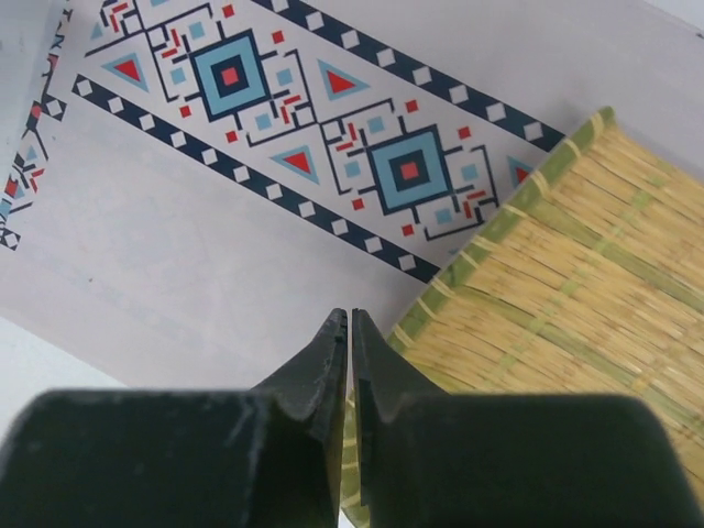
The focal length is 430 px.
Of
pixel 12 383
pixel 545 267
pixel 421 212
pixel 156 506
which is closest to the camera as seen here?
pixel 156 506

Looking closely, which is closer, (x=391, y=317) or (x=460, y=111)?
(x=460, y=111)

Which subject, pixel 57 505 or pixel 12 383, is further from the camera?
pixel 12 383

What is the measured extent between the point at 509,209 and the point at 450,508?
5.99 inches

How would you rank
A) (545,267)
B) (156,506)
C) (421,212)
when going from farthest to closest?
(421,212) → (545,267) → (156,506)

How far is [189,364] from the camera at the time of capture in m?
0.23

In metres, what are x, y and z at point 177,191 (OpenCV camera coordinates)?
(-0.090, -0.038, 0.217)

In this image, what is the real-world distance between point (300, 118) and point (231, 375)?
138 mm

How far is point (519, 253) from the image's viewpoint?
0.17 meters

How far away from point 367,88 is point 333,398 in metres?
0.16

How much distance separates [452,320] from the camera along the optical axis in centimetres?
18.3

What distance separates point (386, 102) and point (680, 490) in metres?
0.19

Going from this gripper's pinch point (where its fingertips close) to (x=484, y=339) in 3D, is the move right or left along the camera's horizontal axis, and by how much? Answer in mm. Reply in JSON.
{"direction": "right", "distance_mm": 60}

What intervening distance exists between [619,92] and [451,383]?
0.482 ft

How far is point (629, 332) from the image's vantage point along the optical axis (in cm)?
18.5

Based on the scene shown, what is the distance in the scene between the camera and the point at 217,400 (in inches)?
1.32

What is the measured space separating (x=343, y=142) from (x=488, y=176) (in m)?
0.07

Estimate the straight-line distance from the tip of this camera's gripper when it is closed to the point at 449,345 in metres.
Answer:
0.06

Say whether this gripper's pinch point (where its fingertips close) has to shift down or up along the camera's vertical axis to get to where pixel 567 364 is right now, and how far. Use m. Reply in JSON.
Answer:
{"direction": "down", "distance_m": 0.027}

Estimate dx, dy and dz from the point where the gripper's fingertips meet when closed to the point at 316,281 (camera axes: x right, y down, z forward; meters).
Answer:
(-0.017, -0.011, 0.065)

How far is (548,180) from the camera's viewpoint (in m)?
0.16

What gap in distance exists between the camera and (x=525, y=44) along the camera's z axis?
0.18 metres

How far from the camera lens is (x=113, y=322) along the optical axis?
23.5cm

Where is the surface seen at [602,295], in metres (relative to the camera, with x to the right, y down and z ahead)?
(0.106, 0.012, 0.181)

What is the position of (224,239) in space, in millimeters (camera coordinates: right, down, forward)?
(-66, -14, 218)

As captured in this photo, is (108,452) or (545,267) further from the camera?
(545,267)

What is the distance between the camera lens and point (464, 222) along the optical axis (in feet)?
0.65
